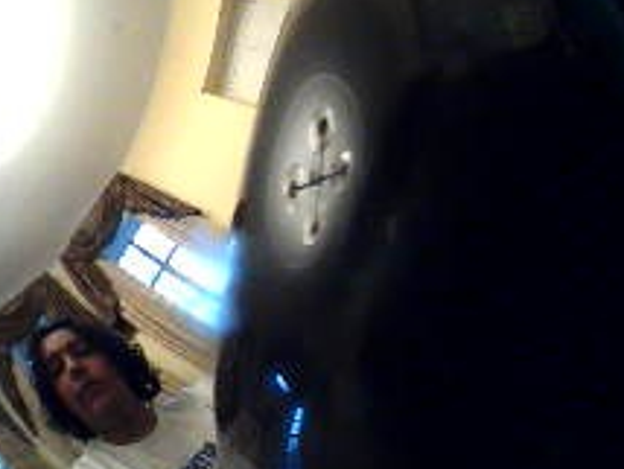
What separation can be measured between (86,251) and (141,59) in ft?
8.514

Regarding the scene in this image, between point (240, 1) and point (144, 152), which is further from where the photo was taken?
point (144, 152)

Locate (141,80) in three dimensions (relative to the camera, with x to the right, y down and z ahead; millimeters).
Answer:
(-2185, -1928, 1919)

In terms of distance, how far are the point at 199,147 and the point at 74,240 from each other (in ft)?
6.932

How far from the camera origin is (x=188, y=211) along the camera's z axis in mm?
2332

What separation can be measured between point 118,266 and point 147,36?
9.691ft

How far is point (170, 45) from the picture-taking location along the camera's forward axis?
184.3cm

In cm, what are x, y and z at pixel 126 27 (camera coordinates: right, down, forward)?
(-210.7, -232.2, 129.7)

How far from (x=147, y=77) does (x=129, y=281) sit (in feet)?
8.673

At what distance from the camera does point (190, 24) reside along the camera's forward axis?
1.677 meters

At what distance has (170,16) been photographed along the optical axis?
1.617m

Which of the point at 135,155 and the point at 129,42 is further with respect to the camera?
the point at 135,155

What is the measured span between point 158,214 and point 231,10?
103.29 inches

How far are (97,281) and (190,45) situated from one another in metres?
3.133

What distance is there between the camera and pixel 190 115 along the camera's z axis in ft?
7.306

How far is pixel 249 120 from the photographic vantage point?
2.249 m

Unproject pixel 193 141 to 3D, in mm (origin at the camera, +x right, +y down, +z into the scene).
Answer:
(-1412, -1093, 2311)

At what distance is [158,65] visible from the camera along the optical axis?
1995mm

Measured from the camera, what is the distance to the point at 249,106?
2.183m

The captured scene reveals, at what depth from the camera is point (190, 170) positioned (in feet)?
7.809
